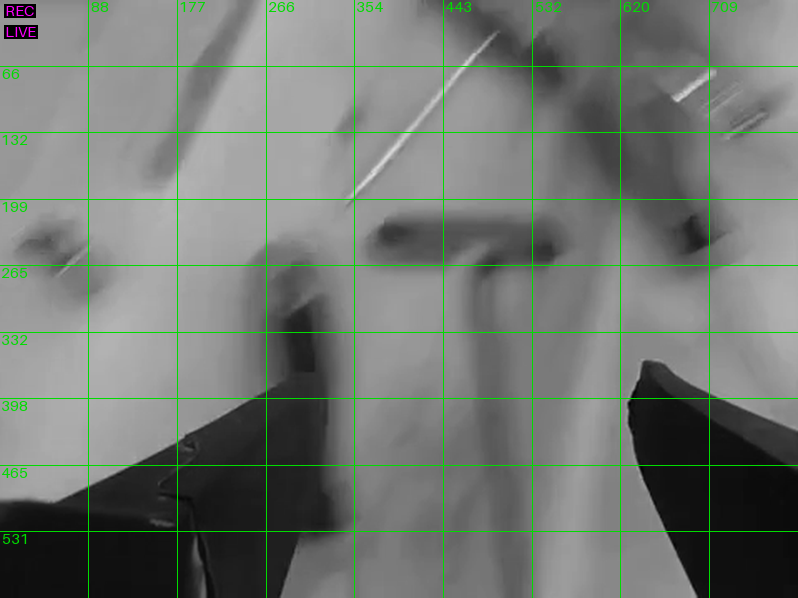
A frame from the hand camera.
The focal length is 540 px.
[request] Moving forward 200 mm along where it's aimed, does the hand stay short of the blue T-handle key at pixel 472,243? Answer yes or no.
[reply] no
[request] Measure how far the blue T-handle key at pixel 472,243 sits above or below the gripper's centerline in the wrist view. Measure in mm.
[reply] up by 5 mm
